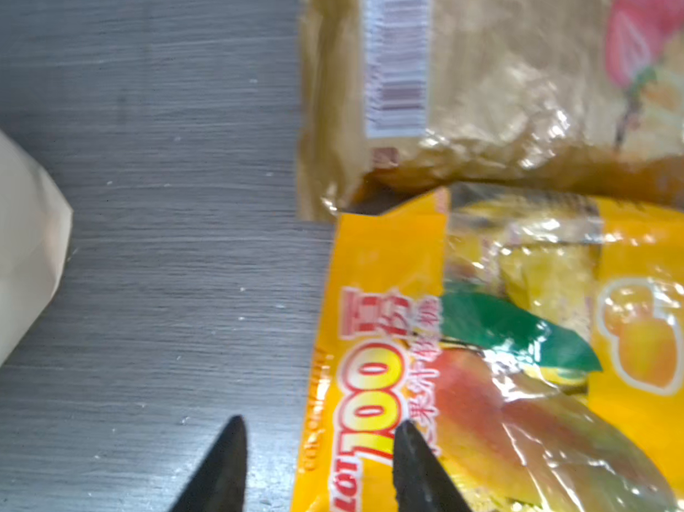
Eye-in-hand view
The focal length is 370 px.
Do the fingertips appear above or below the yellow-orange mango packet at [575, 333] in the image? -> In the image, the fingertips are below the yellow-orange mango packet at [575, 333].
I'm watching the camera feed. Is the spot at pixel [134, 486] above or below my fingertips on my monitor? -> The spot at pixel [134, 486] appears below the fingertips in the picture.
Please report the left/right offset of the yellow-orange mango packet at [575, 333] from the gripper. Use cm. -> About 8.5 centimetres to the right.
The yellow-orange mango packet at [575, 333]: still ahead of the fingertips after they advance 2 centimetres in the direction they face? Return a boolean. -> true
